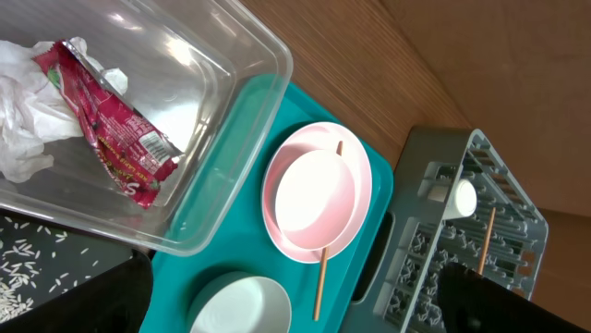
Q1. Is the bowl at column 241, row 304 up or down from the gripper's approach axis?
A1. Down

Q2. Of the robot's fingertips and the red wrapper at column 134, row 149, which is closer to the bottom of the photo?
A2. The robot's fingertips

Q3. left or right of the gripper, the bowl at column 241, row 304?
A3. Left

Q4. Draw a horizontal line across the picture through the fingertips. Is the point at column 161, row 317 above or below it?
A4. Below

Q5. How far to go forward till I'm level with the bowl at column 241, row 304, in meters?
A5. 0.179 m

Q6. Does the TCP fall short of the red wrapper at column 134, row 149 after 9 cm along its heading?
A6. Yep

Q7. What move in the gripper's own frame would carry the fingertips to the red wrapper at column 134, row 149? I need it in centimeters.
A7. Left: 14.4 cm, then down: 3.0 cm, then forward: 17.4 cm

